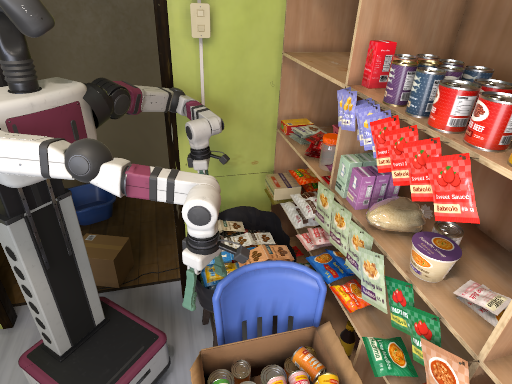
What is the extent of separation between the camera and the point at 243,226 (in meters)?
1.460

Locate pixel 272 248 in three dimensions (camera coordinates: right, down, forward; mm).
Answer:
(62, 211, 1285)

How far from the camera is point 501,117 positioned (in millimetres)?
525

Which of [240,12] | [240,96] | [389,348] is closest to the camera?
[389,348]

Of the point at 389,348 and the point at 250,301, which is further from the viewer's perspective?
the point at 250,301

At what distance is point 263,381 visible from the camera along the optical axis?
0.975 meters

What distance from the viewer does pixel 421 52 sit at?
0.909 meters

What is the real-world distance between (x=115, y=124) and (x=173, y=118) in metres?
1.505

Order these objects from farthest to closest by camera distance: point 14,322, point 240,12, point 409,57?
point 14,322, point 240,12, point 409,57

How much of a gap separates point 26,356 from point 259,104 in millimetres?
1321

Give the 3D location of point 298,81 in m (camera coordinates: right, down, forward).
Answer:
(0.173, -0.450, 1.403)

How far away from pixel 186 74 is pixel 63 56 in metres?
1.543

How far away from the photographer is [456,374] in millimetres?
587

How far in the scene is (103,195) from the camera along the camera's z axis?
263.0cm

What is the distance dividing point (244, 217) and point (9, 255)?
0.839 meters

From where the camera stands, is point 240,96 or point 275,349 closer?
point 275,349

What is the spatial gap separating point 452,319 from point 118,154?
263.4 centimetres

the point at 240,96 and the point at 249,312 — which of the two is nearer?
the point at 249,312

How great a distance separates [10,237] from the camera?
998 millimetres

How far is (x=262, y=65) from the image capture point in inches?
53.00

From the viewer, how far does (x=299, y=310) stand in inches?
42.74

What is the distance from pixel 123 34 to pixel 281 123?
5.127 ft

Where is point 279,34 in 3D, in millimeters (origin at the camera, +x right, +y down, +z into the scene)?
(89, -596, 1304)
